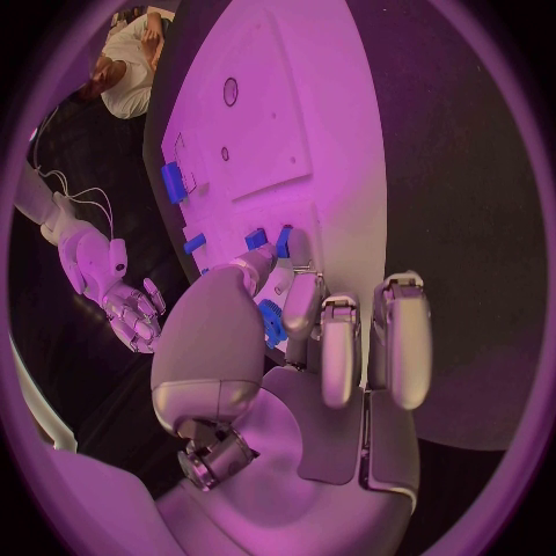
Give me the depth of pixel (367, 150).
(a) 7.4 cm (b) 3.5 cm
a
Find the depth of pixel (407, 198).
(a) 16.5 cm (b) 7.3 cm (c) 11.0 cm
b
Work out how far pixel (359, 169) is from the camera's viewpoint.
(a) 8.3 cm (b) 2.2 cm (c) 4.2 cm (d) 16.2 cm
a
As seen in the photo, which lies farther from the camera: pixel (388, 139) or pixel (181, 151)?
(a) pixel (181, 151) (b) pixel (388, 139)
a
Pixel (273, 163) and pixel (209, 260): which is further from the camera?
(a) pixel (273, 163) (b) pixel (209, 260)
b
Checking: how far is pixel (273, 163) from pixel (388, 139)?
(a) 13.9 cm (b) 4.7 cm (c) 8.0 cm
c
